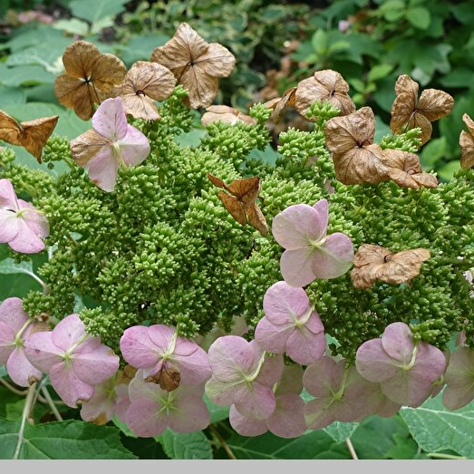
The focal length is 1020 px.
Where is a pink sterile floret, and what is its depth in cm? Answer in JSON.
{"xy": [72, 360], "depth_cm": 36.2}
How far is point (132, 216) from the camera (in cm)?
36.7
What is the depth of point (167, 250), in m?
0.350
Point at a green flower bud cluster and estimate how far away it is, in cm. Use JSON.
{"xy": [238, 265], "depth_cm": 35.2}
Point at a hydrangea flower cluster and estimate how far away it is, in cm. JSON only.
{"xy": [287, 279], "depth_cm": 33.8}
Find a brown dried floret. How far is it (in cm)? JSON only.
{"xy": [195, 64], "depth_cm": 40.2}
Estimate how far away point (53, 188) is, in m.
0.384
